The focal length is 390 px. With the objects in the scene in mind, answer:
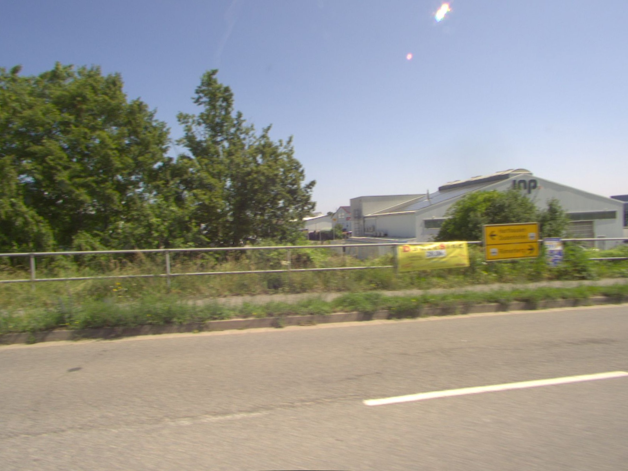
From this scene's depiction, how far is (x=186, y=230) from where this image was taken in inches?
517

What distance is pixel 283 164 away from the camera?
12321mm

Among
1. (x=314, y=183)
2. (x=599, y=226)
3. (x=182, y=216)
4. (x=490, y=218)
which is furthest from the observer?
(x=599, y=226)

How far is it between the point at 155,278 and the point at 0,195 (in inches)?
186

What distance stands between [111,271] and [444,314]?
7.75 metres

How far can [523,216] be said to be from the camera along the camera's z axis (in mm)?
23583

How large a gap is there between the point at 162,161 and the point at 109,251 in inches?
121

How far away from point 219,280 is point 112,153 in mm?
5269

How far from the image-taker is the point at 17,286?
28.3 feet

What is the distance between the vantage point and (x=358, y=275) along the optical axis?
10834 mm

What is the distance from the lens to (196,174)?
12005 millimetres

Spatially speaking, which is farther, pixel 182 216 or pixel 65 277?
pixel 182 216

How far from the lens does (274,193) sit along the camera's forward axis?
13.3 meters

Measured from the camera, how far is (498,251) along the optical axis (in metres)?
11.3

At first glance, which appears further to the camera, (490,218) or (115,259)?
(490,218)

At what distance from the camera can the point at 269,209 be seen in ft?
47.4

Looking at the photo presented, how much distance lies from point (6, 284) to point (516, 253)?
13345 mm

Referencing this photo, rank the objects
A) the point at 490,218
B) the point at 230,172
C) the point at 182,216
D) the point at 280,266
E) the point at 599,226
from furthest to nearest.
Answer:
the point at 599,226 → the point at 490,218 → the point at 230,172 → the point at 280,266 → the point at 182,216

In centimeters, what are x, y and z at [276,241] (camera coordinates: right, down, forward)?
(-134, 22, 1383)

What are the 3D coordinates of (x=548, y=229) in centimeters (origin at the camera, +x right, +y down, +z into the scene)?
(1388, -34, 2326)

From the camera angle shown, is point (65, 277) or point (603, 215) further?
point (603, 215)

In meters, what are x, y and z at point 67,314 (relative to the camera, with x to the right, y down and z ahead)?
(-4.07, 1.26, 6.23)

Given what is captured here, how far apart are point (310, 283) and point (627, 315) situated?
6529 millimetres
